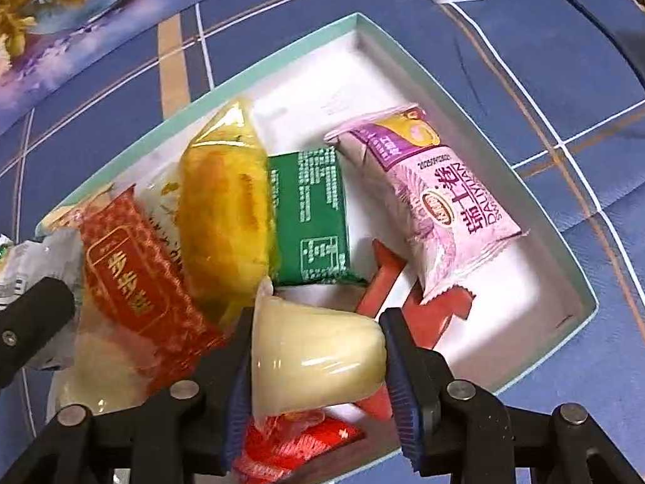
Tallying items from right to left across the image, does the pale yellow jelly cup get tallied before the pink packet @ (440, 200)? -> no
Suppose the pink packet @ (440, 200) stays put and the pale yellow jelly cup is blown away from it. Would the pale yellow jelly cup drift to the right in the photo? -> no
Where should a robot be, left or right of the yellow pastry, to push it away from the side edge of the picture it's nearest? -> left
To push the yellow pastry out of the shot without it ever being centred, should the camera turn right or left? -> right
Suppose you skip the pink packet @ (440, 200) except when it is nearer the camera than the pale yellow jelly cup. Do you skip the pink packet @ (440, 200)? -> yes
